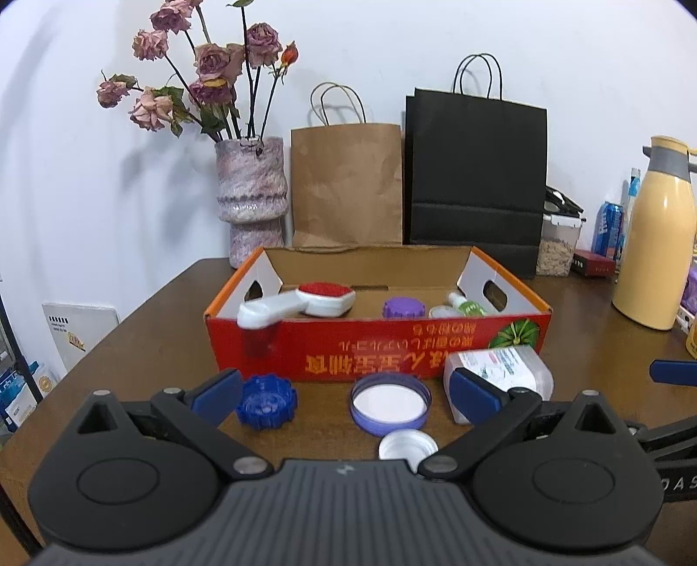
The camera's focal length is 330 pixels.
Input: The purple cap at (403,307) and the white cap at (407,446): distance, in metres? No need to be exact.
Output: roughly 0.22 m
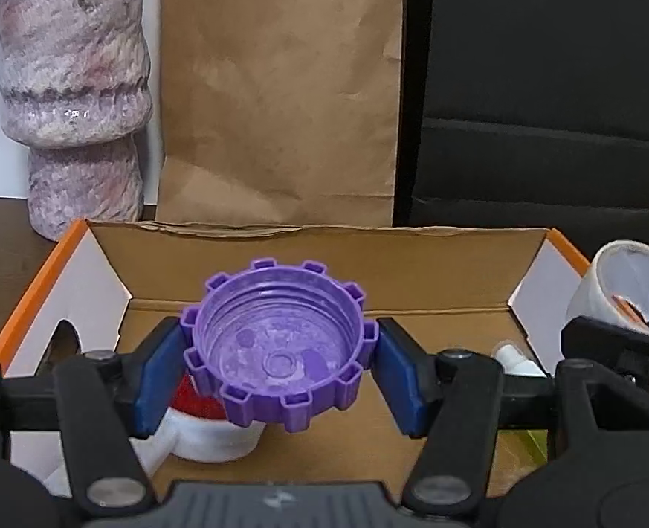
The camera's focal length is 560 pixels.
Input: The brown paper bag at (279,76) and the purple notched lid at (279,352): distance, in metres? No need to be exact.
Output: roughly 0.32 m
